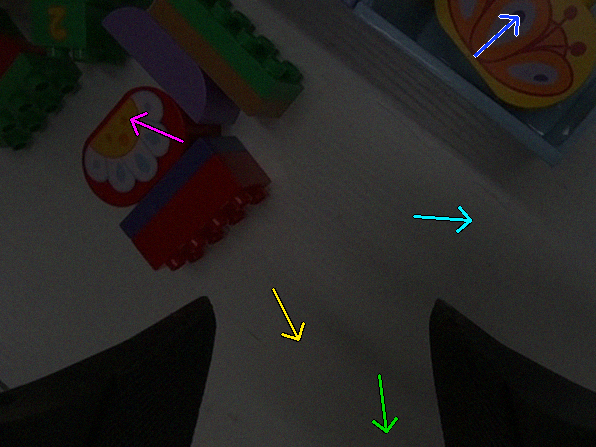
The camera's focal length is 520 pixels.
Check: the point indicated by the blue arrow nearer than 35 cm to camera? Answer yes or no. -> Yes.
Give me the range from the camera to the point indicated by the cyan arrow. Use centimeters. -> 22.3 cm.
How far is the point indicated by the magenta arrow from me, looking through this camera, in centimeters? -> 24.3 cm.
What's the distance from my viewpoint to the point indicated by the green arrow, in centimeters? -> 25.5 cm.
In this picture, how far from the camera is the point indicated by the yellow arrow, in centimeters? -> 26.5 cm.
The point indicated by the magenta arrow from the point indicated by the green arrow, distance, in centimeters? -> 19.4 cm.
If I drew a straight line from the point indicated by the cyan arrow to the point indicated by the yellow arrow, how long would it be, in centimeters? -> 10.6 cm.
